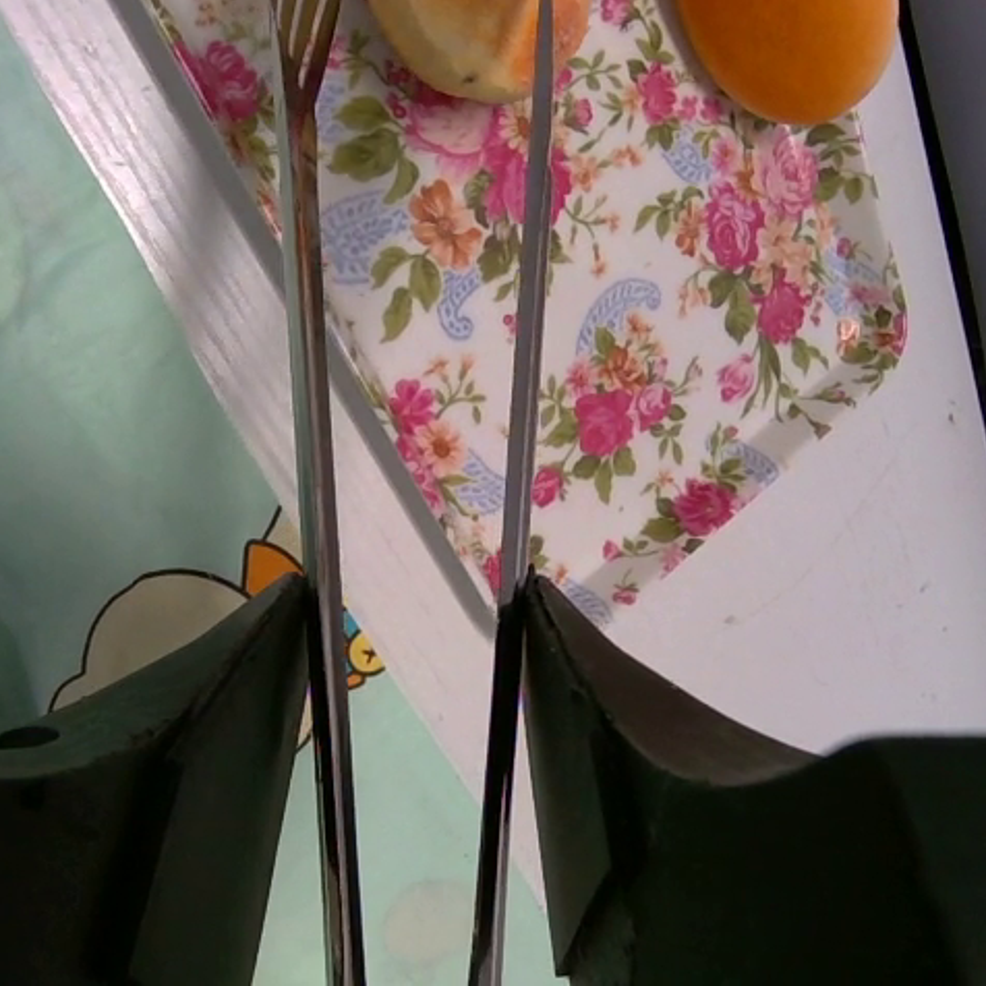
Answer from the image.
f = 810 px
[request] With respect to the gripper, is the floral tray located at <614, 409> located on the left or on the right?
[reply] right
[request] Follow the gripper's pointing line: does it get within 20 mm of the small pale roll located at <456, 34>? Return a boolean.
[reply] False
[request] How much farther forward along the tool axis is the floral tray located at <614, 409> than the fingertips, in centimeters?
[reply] 11.8
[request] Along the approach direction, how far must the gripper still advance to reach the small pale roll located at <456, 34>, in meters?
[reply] 0.127
